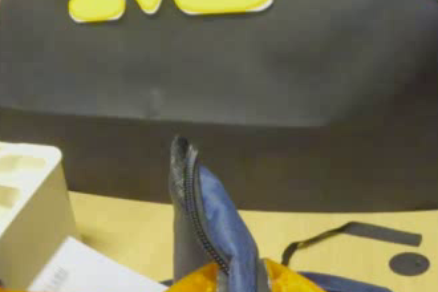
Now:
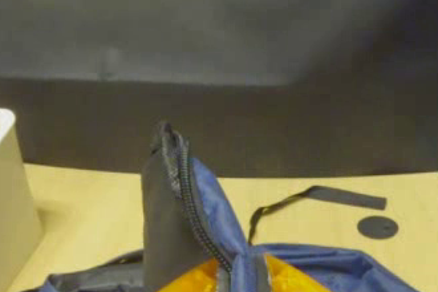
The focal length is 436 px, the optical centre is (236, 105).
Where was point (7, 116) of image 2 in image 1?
[54, 153]
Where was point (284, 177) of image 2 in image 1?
[322, 212]
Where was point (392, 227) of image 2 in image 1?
[423, 264]
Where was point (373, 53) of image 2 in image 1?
[410, 92]
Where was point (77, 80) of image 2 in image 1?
[125, 116]
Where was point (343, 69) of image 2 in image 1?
[380, 108]
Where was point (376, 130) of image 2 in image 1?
[415, 168]
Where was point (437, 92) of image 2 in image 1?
out of view
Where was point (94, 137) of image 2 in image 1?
[143, 170]
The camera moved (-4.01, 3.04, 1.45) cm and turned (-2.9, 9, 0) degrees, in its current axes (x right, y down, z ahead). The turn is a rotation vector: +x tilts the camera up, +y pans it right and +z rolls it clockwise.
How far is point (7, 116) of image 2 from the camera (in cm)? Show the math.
Match in image 1: (54, 153)
Lens distortion: too large to triangulate
Depth: about 46.9 cm
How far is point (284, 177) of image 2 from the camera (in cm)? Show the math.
Match in image 1: (322, 212)
Lens distortion: too large to triangulate
Depth: about 68.3 cm
